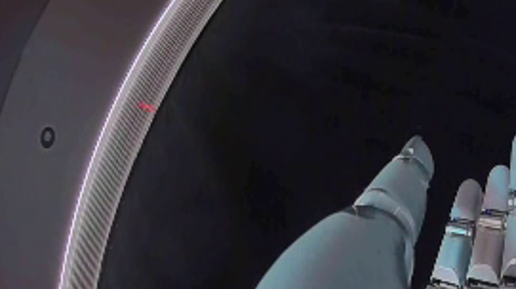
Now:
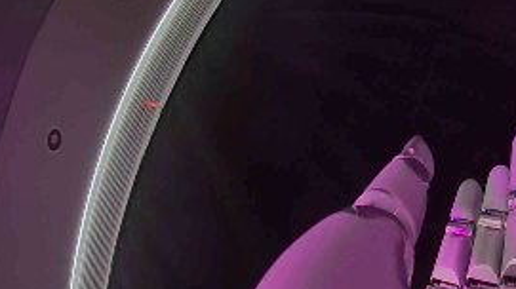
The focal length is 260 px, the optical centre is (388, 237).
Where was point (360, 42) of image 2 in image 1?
[356, 55]
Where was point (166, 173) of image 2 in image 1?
[159, 176]
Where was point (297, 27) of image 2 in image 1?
[294, 36]
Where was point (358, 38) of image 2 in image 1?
[355, 51]
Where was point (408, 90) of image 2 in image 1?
[402, 105]
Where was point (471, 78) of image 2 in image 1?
[465, 96]
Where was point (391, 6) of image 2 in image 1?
[388, 20]
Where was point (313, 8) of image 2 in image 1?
[310, 17]
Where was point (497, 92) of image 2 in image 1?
[491, 111]
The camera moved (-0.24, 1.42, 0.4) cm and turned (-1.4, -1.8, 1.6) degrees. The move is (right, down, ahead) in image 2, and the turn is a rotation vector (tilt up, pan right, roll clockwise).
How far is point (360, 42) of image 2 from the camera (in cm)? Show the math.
Match in image 1: (356, 55)
Lens distortion: too large to triangulate
Depth by eye ≈ 70.1 cm
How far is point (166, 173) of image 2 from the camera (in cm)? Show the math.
Match in image 1: (159, 176)
Lens distortion: too large to triangulate
Depth by eye ≈ 77.1 cm
